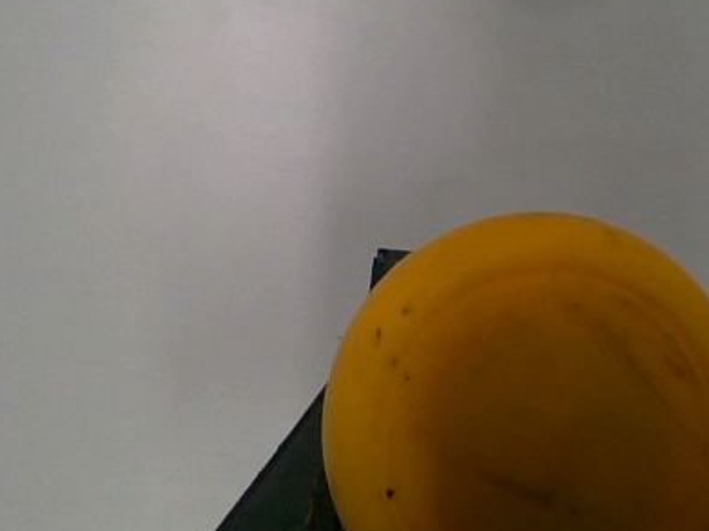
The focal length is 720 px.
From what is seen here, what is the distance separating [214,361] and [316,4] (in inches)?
3.31

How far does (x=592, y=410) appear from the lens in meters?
0.06

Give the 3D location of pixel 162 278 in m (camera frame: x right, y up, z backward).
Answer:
(-0.042, -0.003, -0.166)

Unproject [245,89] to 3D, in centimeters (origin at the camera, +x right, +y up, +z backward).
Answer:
(-2.5, 4.0, -16.5)

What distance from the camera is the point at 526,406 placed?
0.06 metres

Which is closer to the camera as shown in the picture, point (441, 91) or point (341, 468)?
point (341, 468)

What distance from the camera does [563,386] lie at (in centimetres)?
6.2

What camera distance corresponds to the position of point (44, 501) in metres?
0.17

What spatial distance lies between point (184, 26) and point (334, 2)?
35mm

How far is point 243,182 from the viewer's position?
0.542ft

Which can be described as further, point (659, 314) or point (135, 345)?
point (135, 345)

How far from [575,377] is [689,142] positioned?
11.7 cm

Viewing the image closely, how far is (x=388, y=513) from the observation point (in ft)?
0.21

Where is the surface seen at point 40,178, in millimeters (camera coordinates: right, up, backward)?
(-70, 20, -169)

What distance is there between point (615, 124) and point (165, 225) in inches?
4.10

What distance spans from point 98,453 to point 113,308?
32 millimetres

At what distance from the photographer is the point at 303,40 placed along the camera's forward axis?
165mm

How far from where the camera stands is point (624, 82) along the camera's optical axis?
158 millimetres

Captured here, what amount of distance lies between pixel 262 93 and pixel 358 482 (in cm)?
11.8

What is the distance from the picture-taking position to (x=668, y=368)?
0.06 m

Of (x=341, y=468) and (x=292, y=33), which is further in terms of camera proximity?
(x=292, y=33)
